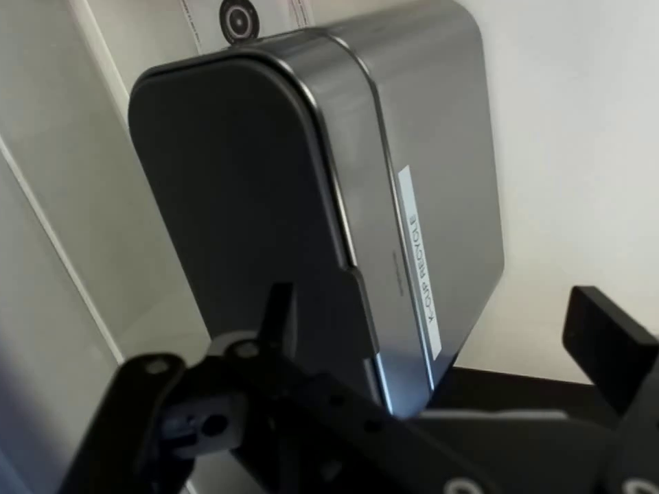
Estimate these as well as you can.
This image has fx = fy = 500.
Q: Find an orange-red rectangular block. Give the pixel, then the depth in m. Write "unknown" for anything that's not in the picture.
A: unknown
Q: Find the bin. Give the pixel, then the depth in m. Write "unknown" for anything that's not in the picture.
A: <445, 137>, 0.301m
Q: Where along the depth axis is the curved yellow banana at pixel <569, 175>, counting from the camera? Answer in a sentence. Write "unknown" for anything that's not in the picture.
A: unknown
